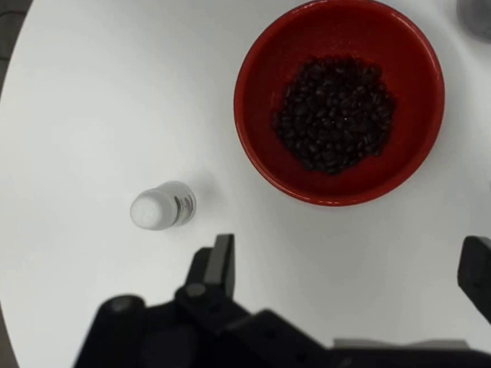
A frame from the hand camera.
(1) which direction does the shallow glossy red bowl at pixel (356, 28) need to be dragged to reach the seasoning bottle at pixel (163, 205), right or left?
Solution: Left.
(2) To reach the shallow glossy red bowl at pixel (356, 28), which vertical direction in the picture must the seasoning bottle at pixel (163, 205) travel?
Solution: Up.
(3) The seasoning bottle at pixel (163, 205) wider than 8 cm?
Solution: No.
